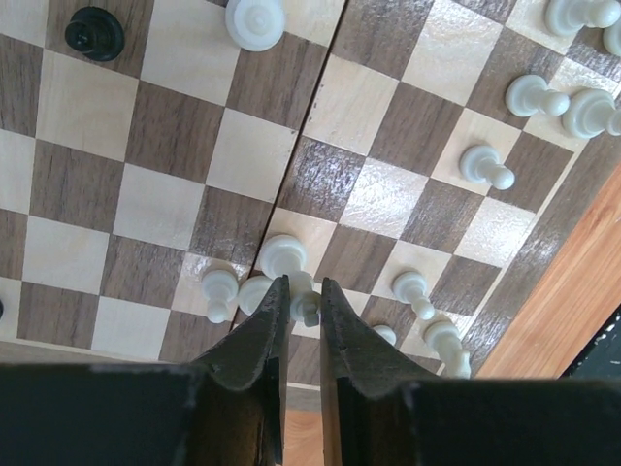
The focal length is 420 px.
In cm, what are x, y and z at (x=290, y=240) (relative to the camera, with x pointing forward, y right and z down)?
(17.3, -0.8, 0.3)

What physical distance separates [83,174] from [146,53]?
0.163 feet

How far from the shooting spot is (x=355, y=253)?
187 millimetres

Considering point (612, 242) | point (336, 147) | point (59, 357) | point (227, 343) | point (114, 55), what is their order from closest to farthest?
point (227, 343)
point (114, 55)
point (336, 147)
point (59, 357)
point (612, 242)

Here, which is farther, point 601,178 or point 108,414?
point 601,178

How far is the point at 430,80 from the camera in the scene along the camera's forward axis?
15.7 cm

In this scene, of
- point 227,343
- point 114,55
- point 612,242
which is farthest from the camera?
point 612,242

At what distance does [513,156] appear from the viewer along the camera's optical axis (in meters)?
0.18

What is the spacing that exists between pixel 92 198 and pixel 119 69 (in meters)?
0.05

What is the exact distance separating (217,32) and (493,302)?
0.18 meters

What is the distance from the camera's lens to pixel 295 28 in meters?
0.14

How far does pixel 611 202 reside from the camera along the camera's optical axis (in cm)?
22.9

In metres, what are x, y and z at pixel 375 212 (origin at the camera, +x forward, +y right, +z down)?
(0.179, 0.028, -0.009)

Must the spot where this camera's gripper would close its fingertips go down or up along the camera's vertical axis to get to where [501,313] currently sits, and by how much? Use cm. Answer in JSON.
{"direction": "down", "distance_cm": 2.3}

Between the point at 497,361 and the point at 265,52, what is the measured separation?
238 millimetres

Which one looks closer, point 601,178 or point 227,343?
point 227,343

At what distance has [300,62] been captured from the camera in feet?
0.48

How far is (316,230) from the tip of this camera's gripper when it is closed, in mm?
36

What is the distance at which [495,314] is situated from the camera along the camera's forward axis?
21.9 cm

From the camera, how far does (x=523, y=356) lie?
0.28 m

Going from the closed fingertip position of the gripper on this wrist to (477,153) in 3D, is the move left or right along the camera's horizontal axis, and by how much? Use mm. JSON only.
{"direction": "right", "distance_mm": 69}

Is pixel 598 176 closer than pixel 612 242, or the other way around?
pixel 598 176

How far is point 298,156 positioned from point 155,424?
0.456 ft

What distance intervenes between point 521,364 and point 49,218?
0.932ft

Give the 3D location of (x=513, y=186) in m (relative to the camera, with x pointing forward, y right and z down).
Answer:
(0.185, 0.090, -0.020)

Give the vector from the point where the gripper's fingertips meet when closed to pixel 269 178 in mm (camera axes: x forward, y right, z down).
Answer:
(16, -15, -40)

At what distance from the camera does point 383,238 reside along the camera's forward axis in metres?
0.19
